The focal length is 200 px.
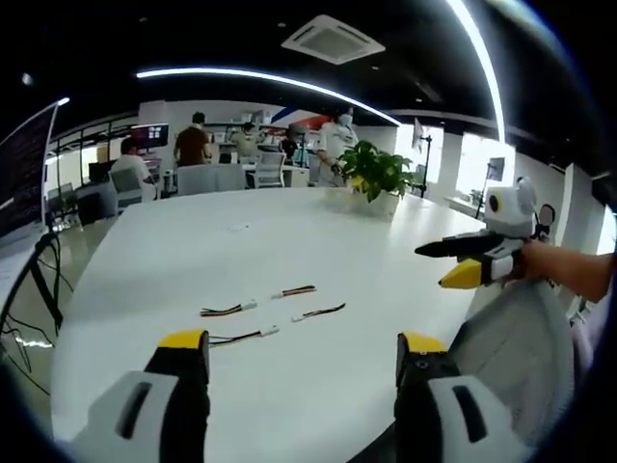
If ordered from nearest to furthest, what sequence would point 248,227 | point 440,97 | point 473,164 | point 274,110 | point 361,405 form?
point 361,405 < point 248,227 < point 440,97 < point 473,164 < point 274,110

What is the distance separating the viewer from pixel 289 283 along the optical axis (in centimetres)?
37.3

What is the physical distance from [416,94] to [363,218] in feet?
15.15

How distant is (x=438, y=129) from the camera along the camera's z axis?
14.005 feet

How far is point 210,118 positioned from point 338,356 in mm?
6401

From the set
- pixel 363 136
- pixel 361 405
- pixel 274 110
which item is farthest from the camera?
pixel 363 136

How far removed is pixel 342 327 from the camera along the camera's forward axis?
279 mm

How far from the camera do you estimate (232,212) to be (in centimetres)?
73.3

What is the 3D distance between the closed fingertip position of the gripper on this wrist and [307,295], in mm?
223

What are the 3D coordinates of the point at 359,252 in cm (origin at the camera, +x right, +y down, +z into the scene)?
(13.5, 3.3, 52.3)

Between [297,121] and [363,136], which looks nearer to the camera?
[297,121]

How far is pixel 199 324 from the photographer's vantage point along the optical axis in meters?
0.25

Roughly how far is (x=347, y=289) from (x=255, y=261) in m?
0.20

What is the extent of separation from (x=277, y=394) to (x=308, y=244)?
399 millimetres

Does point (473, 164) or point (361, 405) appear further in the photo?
point (473, 164)

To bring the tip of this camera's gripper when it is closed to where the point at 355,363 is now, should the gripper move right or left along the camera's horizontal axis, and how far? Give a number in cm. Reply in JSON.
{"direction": "right", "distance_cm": 6.3}

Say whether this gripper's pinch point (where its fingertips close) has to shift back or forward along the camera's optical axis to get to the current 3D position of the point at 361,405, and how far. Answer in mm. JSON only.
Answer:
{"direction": "forward", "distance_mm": 38}

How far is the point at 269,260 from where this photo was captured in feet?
1.45

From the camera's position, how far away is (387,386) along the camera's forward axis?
7.23 inches

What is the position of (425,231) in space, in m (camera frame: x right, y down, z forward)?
(0.500, -0.033, 0.759)

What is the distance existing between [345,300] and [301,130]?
4.59 meters

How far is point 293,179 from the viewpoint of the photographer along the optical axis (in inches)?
136.55

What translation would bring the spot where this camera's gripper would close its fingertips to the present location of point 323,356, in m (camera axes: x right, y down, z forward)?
(0.023, 0.098, 0.105)

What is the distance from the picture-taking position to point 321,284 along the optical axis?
0.38 metres

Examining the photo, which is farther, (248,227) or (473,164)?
(473,164)

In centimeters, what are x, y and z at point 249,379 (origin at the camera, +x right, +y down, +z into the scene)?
(-6.7, 15.9, 18.5)

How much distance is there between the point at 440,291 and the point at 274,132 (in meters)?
5.98
